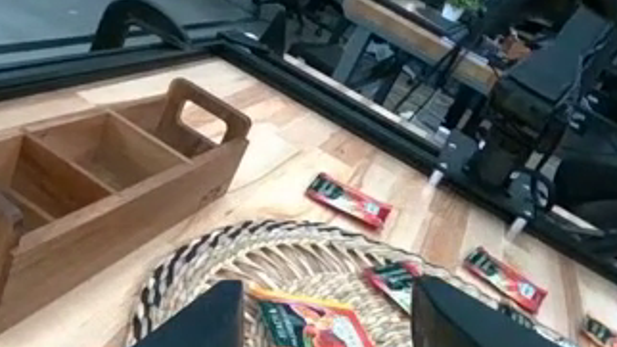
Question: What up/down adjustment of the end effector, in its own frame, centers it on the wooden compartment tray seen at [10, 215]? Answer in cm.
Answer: Go 3.6 cm down.

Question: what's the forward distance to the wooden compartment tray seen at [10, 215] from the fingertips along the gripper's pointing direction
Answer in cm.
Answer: 14.1 cm along the approach axis.

